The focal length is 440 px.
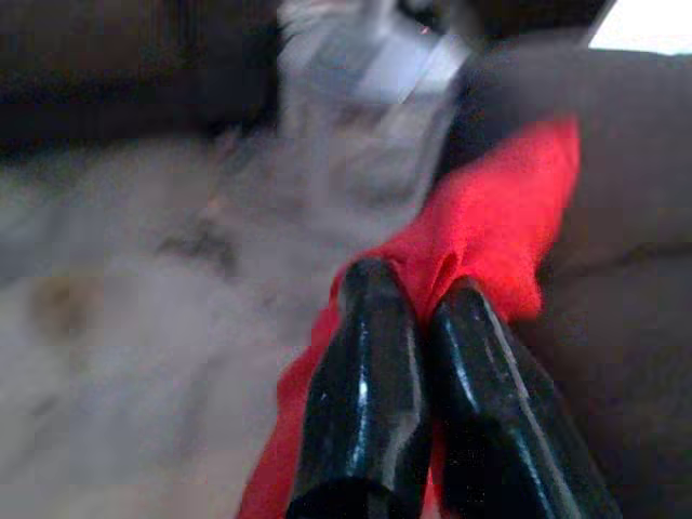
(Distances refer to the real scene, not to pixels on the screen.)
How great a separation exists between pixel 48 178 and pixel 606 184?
1107 mm

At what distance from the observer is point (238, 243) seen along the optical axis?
3.179 ft

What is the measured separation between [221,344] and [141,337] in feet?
0.51

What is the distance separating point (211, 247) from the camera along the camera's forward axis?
3.136 feet

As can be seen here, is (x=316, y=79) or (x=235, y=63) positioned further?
(x=235, y=63)

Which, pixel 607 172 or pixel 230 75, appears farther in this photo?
pixel 230 75

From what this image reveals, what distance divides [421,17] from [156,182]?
27.28 inches

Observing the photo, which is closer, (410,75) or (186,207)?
(410,75)

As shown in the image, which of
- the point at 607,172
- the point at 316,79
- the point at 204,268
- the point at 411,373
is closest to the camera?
the point at 411,373

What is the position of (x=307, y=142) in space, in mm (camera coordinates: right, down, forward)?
(-83, -216, 864)

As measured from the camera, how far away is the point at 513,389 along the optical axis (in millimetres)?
60

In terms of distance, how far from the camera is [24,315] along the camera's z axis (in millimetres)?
846

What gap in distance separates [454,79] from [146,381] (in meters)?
0.74

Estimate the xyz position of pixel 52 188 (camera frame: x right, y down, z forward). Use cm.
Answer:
(-67.5, -14.2, 98.5)

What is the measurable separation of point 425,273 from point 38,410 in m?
0.96

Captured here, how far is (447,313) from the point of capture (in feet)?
0.23

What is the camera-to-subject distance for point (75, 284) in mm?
880

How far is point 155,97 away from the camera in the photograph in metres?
0.96

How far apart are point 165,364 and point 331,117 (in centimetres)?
56.7

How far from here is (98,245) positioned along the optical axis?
0.93 meters

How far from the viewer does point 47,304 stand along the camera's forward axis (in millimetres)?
858

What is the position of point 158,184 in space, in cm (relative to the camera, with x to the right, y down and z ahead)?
(-45.3, -15.9, 103.1)

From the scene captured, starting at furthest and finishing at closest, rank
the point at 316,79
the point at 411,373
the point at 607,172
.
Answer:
1. the point at 316,79
2. the point at 607,172
3. the point at 411,373
